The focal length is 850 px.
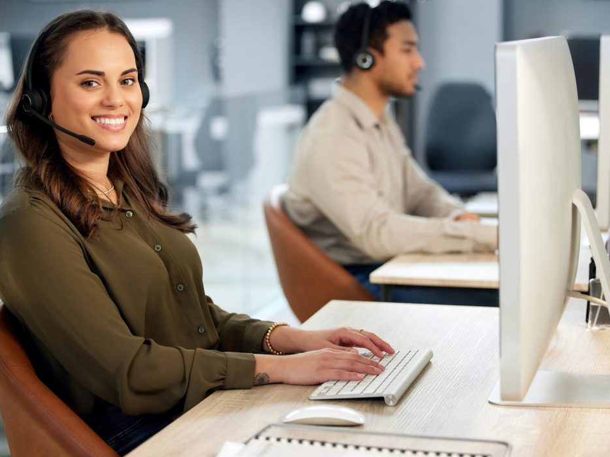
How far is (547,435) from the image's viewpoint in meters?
1.05

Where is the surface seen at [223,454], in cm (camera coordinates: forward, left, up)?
(100, 10, -26)

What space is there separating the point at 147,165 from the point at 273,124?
263 cm

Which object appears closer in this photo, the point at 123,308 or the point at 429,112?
the point at 123,308

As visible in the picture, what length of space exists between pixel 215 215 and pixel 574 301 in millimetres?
2377

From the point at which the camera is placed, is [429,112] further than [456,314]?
Yes

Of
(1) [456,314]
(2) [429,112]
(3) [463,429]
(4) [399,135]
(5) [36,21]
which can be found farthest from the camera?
(5) [36,21]

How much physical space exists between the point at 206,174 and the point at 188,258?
224cm

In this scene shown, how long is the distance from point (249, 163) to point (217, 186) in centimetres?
24

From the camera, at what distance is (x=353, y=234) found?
2.45m

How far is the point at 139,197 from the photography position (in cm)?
161

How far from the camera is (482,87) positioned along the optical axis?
199 inches

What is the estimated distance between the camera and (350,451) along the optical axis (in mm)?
995

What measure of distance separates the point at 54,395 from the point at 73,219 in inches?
11.2

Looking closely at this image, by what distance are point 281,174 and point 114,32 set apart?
2.95m

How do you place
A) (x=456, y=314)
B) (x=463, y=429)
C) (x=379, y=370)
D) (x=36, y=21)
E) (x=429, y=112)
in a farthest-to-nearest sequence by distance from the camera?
(x=36, y=21) > (x=429, y=112) > (x=456, y=314) > (x=379, y=370) > (x=463, y=429)

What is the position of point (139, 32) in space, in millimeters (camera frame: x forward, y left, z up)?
(4888, 943, 1119)

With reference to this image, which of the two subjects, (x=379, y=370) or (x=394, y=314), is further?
(x=394, y=314)

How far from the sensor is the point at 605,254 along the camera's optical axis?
119cm

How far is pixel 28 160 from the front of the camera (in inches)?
57.4

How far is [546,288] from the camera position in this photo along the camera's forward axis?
101 cm

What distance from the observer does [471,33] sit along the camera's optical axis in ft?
24.8

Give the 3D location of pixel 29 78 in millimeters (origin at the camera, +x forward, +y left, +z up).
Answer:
(1453, 467, 255)
